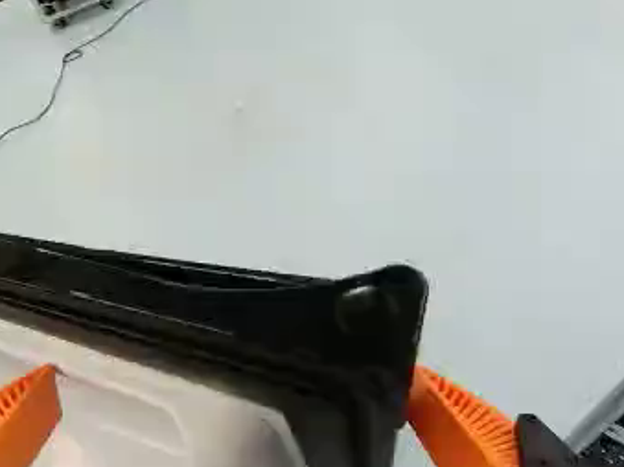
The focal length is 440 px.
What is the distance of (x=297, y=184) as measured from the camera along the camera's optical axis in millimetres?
1370

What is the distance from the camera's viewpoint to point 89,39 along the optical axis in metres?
2.439

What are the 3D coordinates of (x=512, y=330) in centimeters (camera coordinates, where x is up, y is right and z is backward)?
(-20.5, 40.9, -97.6)

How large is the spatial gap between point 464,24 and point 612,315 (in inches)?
50.85

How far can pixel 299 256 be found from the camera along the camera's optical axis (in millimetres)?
1176

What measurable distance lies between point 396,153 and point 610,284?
63.3 centimetres

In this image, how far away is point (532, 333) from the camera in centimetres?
96.6

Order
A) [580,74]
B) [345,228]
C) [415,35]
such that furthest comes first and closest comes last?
[415,35]
[580,74]
[345,228]

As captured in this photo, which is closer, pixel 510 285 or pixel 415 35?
pixel 510 285

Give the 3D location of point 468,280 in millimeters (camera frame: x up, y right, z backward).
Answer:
(-112, 350, -1072)

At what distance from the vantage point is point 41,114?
194.1 cm

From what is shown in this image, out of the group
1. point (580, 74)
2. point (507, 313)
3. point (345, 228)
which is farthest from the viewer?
point (580, 74)

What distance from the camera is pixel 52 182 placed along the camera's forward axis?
1562 mm

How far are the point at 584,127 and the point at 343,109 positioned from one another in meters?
0.690

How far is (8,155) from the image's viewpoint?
174.8cm

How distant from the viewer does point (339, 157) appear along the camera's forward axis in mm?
1432

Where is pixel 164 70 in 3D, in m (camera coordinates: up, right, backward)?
(0.748, -0.681, -2.017)

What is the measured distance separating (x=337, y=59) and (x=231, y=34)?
64.0 centimetres

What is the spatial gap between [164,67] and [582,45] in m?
1.609

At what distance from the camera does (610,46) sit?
162.5 cm

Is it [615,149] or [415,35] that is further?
[415,35]

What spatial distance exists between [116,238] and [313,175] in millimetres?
645
